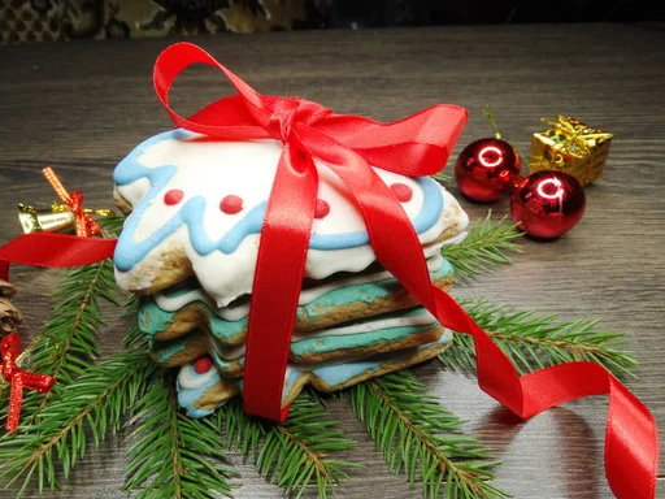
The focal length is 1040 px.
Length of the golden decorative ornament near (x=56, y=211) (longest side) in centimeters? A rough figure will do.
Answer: 4
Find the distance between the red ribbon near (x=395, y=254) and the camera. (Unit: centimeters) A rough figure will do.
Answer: 29
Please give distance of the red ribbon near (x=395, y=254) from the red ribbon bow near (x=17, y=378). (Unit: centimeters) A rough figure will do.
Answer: 12
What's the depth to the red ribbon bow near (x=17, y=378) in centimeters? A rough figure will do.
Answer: 31
